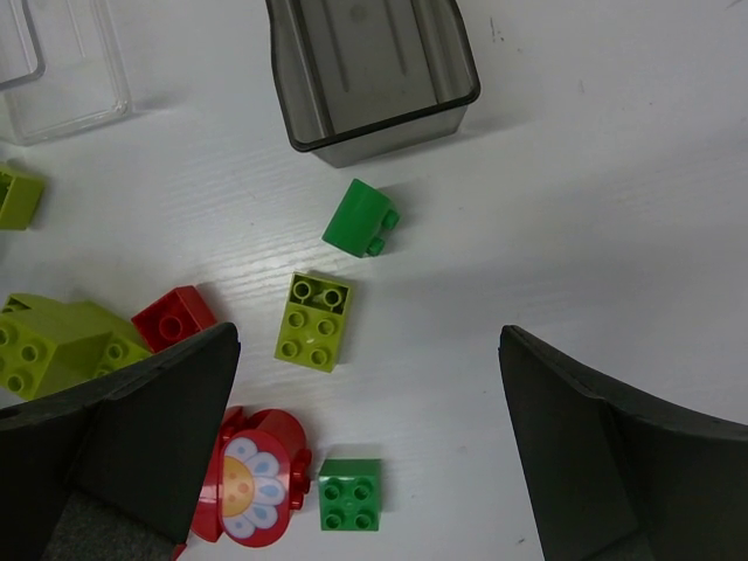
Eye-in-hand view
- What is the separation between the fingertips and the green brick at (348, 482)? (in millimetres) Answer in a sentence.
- The gap from the gripper tips to the green brick at (348, 482) is around 130 mm.
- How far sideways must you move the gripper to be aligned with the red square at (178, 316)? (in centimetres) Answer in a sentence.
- The horizontal offset in the image from the tool tip to the red square at (178, 316) is 10.4 cm to the left.
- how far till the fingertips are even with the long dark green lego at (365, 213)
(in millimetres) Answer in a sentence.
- The along-axis distance from the fingertips to the long dark green lego at (365, 213) works out to 76 mm.
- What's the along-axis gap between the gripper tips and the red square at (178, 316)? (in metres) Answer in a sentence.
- The forward distance from the fingertips along the approach axis to the red square at (178, 316) is 0.058 m.
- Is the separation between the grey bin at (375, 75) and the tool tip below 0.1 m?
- No
